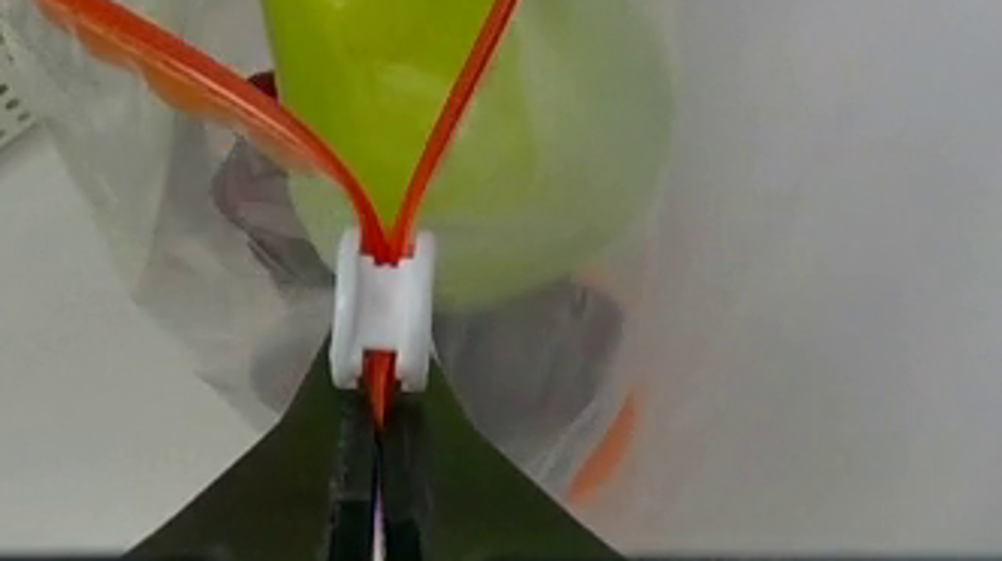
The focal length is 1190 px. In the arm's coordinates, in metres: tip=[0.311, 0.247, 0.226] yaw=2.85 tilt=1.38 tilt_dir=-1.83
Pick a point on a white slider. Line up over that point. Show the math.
White slider: at (384, 312)
Spot straight below the gripper: (375, 356)
Gap right in the picture ≈ 0.006 m
Gap up in the picture ≈ -0.006 m (measured parallel to the ground, though from here the point appears above the landing spot)
Picture right, in the arm's axes = (cos(yaw), sin(yaw)) = (cos(2.85), sin(2.85)) = (-0.958, 0.287)
Picture up, in the arm's axes = (-sin(yaw), cos(yaw)) = (-0.287, -0.958)
Move = gap right · picture right + gap up · picture up = 0.006 · (-0.958, 0.287) + (-0.006) · (-0.287, -0.958) = (-0.004, 0.007) m
Target = tip + move = (0.311, 0.247) + (-0.004, 0.007) = (0.307, 0.254) m
Length of the move = √((-0.004)² + 0.007²) = 0.008 m
Lined up before moving (within 0.02 m)? 0.008 < 0.02, so yes
